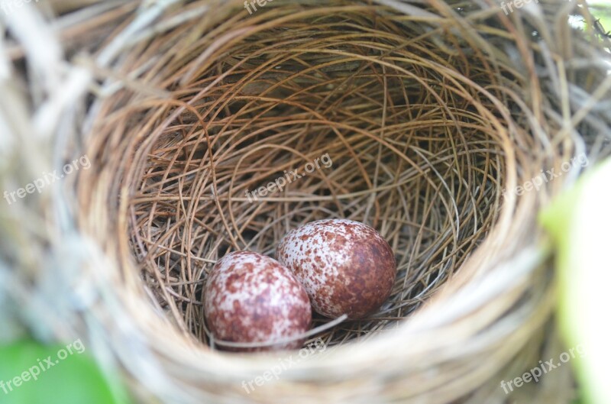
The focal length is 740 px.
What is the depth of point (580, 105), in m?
0.108
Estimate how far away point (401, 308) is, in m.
0.130
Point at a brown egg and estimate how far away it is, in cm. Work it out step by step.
Pixel: (340, 266)
Edge pixels: (285, 237), (389, 292)
Size in pixels = sqrt((389 - 285)**2 + (292 - 237)**2) = 118 px
Physical size ~ 2.0 cm
Distance from the camera = focal length * physical size / size in pixels = 740 * 2.0 / 118 = 12.5 cm
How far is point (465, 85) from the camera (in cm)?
12.3
